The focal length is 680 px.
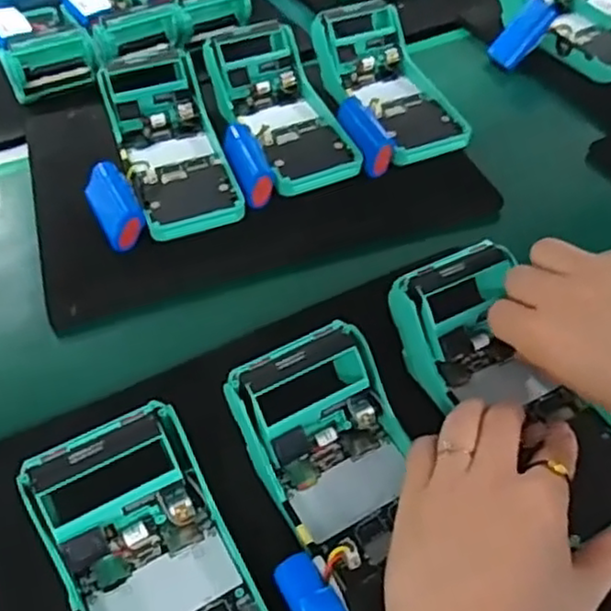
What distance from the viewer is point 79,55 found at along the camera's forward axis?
0.636 metres

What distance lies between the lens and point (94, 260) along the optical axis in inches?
19.34

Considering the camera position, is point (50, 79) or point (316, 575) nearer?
point (316, 575)

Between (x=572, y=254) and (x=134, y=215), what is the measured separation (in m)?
0.293

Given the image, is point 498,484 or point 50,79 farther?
point 50,79

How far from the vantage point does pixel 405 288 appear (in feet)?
1.260

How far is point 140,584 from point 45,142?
1.288 ft

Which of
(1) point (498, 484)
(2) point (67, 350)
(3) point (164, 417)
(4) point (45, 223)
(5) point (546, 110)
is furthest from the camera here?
(5) point (546, 110)

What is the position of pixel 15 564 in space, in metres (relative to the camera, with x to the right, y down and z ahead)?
(-0.147, 0.131, 0.351)

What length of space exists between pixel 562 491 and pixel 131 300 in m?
0.325

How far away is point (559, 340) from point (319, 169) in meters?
0.264

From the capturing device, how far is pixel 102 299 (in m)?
0.485

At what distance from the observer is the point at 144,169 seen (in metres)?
0.530

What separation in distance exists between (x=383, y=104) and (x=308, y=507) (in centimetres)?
37.3

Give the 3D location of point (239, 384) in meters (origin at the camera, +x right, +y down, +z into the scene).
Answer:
(-0.033, 0.040, 0.342)

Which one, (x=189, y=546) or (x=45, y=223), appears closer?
(x=189, y=546)

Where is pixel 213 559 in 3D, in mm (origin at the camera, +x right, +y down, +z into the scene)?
(-45, 124, 335)

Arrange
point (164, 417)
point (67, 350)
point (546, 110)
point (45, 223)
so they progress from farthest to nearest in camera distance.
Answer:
1. point (546, 110)
2. point (45, 223)
3. point (67, 350)
4. point (164, 417)

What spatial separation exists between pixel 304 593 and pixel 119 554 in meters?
0.096

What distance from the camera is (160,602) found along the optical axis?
0.325 meters

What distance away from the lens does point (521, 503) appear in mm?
296

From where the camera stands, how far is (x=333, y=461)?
14.52 inches

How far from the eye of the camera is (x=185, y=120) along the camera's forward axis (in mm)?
564
